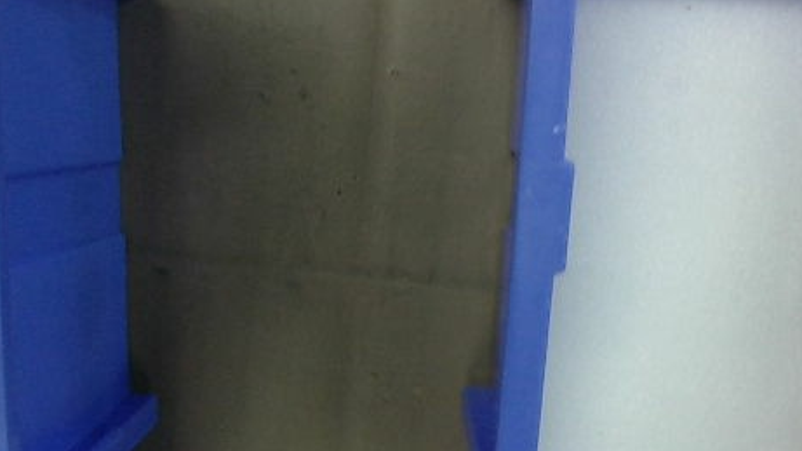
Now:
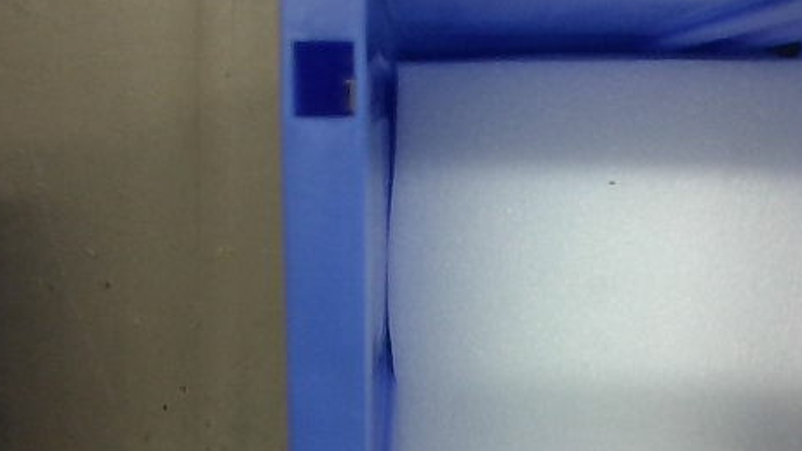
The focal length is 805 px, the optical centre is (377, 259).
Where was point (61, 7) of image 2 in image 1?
out of view
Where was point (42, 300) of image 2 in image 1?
[254, 105]
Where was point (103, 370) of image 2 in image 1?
[295, 161]
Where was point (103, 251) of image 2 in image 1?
[303, 68]
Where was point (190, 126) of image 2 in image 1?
out of view
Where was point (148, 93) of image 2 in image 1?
out of view
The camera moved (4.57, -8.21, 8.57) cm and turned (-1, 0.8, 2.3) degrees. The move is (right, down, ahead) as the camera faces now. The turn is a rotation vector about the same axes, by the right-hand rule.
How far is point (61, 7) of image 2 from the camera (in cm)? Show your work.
In image 1: out of view, so can't triangulate
Depth by eye: about 23.6 cm
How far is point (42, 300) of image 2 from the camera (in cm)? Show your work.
In image 1: (254, 105)
Lens distortion: small
With the camera's turn undone = (254, 105) rotated by (1, -0.8, -2.3) degrees = (236, 95)
Parallax in y = 95 - 300 = -205 px
Pixels from centre = 95 - 259 = -164 px
Depth = (focal length * move down - pixels from centre * move ahead) / parallax = (805 * (-8.21) - (-164) * 8.57) / (-205) = (-6609.05 - (-1405.48)) / (-205) = -5203.57 / (-205) = 25.4 cm
